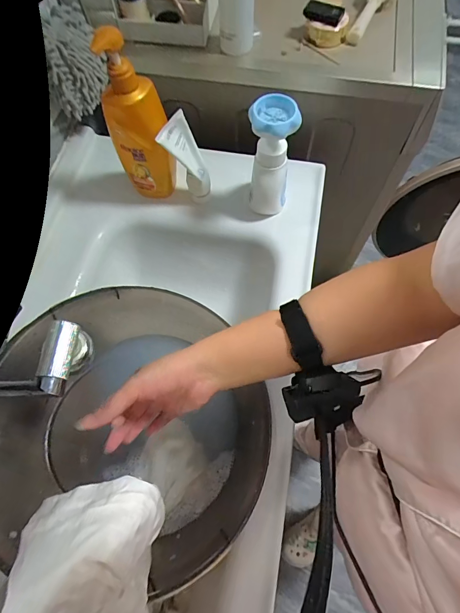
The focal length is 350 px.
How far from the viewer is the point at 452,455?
0.708 feet

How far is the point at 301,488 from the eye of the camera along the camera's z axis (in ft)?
3.990

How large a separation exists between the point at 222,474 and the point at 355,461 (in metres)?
0.222

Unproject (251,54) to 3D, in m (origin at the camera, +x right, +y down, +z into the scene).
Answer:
(0.036, -0.433, 0.600)

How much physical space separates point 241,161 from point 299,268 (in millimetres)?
234

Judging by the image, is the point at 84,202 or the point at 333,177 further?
the point at 333,177

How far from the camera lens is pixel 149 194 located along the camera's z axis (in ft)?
2.067

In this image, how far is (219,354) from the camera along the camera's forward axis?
1.104 ft

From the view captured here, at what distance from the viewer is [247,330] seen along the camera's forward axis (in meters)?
0.341

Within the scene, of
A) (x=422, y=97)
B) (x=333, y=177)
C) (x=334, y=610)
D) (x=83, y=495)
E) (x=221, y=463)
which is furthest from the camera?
(x=334, y=610)

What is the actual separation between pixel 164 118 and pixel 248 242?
243 mm

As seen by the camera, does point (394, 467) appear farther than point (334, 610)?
No

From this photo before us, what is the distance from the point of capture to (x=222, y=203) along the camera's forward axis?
24.69 inches

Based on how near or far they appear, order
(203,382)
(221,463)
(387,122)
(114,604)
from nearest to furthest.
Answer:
(114,604) < (203,382) < (221,463) < (387,122)

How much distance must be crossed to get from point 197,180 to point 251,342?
0.374 m

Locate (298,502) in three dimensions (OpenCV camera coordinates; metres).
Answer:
(0.236, 0.671, 1.197)

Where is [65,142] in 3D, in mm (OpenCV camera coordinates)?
(-308, -307, 655)

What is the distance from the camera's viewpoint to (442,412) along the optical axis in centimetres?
22.5

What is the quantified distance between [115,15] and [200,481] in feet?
2.505

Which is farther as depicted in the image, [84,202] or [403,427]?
[84,202]

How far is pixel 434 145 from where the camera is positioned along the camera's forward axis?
1.596m

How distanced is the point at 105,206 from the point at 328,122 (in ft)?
1.474

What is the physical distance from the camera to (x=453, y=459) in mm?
215
